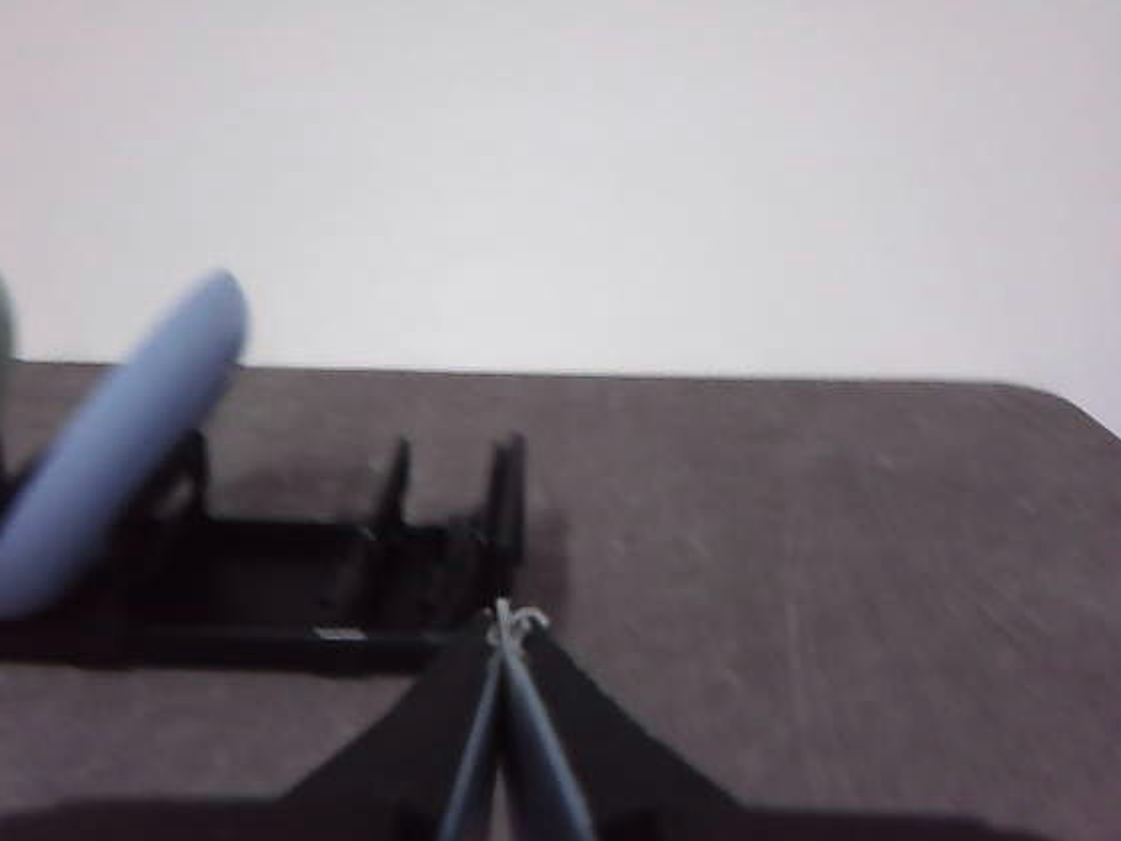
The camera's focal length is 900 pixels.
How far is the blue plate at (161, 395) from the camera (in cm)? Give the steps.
Real span ≈ 4.1 cm
Edges: (70, 420), (145, 478)
Span in pixels = √((145 − 70)² + (478 − 420)²) = 95 px
Distance from the camera = focal length × real span ÷ span in pixels = 900 × 4.1 ÷ 95 = 38.8 cm
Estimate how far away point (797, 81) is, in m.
0.697
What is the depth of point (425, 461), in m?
0.638
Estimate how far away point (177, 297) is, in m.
0.789
